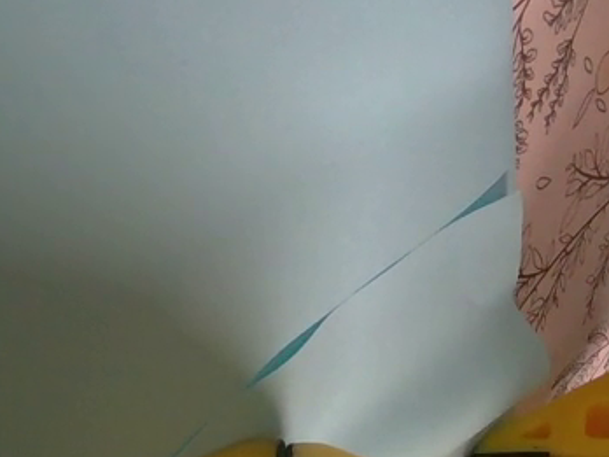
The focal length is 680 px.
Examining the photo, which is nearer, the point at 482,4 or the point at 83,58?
the point at 83,58

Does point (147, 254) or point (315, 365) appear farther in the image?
point (315, 365)

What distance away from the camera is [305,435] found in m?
0.098

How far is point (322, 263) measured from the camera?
9.0 cm

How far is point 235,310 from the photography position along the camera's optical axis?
8.1cm

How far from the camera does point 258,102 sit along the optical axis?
0.075m

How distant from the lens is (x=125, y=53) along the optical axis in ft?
0.203

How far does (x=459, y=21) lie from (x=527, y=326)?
0.072 meters

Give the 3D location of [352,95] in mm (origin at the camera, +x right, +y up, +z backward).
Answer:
(6, 17, -86)

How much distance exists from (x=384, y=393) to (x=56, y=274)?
2.47 inches

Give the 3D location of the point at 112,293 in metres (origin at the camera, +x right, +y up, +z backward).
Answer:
(-0.019, -0.007, -0.068)

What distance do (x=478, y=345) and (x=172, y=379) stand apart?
2.77 inches

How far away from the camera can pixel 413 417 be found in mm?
118

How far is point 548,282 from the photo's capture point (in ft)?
0.486

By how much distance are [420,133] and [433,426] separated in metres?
0.056

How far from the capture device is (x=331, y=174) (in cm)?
8.7

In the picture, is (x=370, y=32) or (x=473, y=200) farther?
(x=473, y=200)
